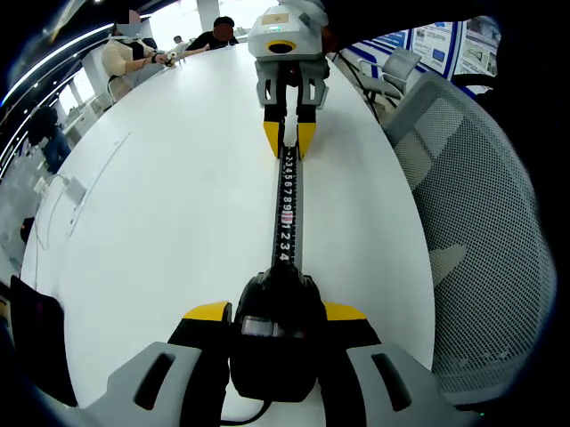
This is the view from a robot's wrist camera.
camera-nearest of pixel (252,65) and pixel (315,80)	pixel (315,80)
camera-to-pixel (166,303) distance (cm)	15.3
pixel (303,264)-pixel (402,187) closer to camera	pixel (303,264)
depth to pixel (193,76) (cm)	54.4
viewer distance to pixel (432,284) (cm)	15.2
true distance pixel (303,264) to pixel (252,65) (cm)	73.4
